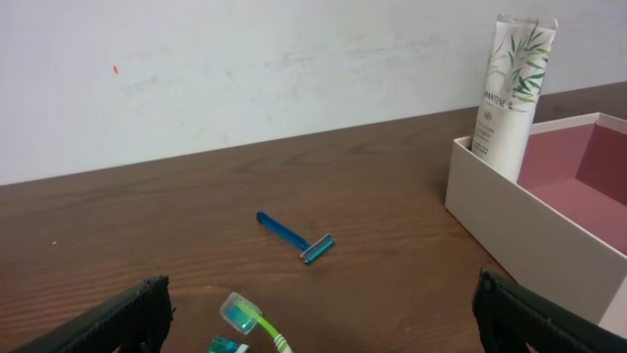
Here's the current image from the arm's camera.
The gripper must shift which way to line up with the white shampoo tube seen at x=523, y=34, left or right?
right
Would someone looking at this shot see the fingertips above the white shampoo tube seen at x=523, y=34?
no
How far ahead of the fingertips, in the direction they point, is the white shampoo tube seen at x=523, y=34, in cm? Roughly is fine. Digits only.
21
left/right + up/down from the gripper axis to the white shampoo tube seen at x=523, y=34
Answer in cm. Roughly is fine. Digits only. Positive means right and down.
17, -6
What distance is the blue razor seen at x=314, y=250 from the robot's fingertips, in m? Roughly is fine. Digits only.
0.24
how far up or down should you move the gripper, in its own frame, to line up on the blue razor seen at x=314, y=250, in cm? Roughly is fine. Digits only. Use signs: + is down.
15
